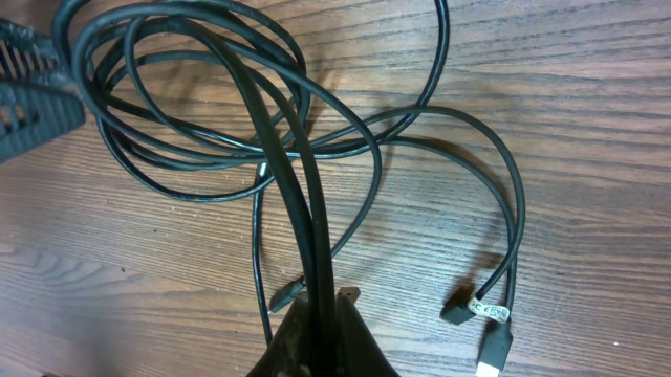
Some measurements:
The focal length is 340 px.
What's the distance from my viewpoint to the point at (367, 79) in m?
0.18 meters.
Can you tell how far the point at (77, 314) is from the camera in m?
0.37 meters.
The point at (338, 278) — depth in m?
0.23 meters.
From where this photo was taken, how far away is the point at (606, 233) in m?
0.16 meters.
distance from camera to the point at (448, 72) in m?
0.16 meters.
